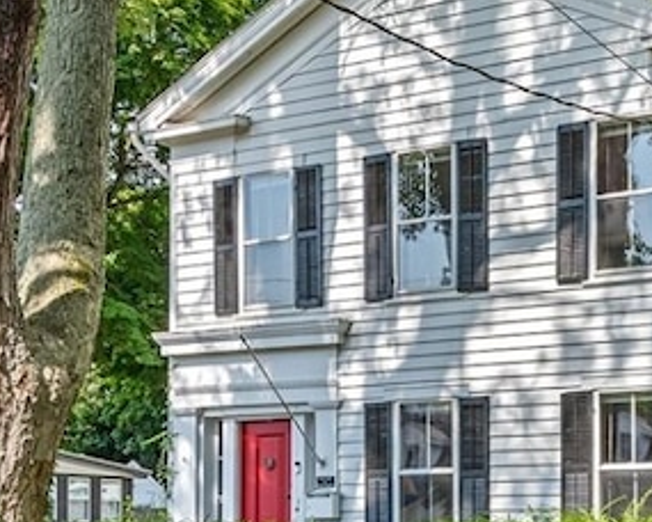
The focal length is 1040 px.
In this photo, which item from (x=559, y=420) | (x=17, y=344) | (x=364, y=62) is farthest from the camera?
(x=364, y=62)

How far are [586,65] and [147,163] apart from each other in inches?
408

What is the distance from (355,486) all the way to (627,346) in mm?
3382

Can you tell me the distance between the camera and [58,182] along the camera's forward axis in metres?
7.32

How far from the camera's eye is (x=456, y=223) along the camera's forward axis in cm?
1093

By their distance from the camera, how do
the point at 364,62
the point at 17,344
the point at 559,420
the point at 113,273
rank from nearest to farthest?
the point at 17,344 < the point at 559,420 < the point at 364,62 < the point at 113,273

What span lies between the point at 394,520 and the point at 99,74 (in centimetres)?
560

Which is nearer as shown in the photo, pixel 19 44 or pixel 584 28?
pixel 19 44

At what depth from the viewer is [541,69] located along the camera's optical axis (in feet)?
34.8

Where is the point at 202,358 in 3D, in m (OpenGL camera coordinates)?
(-1.42, -1.15, -12.51)

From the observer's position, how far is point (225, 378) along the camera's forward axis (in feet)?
40.3

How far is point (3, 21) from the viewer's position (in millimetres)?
6678

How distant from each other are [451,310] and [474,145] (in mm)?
1731

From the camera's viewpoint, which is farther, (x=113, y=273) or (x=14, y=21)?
(x=113, y=273)

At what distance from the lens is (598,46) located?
10271mm

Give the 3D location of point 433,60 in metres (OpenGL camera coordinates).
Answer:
(1.17, 2.13, -11.41)

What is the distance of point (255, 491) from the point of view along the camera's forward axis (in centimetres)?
1206

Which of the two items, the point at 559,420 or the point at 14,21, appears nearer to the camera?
the point at 14,21

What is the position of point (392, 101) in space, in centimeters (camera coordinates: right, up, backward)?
(74, 172, -1163)

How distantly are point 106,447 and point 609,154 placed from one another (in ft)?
114

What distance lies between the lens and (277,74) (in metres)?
12.6

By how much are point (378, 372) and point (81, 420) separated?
28.6 meters

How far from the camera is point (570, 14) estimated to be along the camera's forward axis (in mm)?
10506
